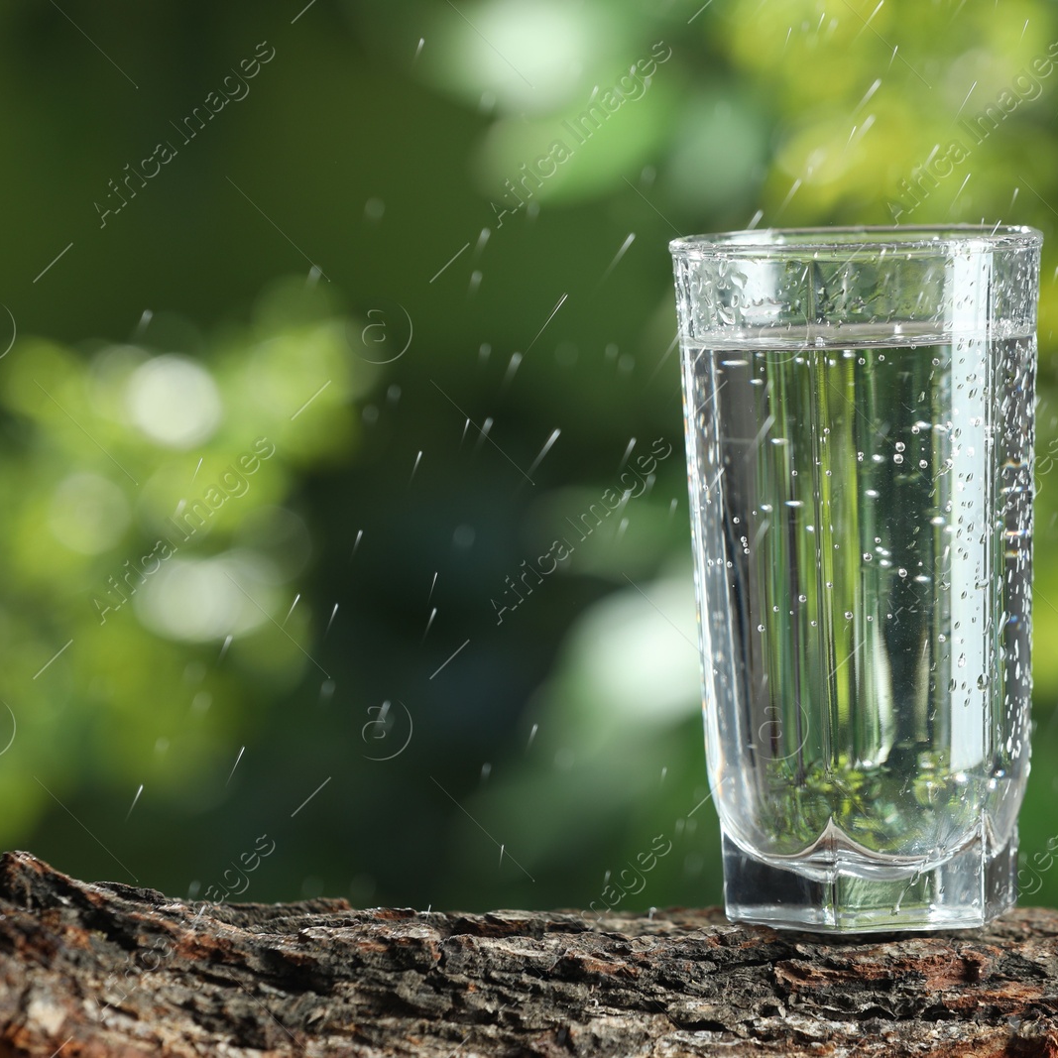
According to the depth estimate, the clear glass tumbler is 41.5 cm from the camera.
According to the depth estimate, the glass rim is 41.1 cm from the camera.
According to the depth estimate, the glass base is 42.4 cm from the camera.
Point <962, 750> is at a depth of 42.3 cm.
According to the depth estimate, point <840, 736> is 41.7 cm from the camera.
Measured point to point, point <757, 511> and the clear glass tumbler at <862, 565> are 2.2 cm apart.
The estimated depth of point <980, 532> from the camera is 42.3 cm.
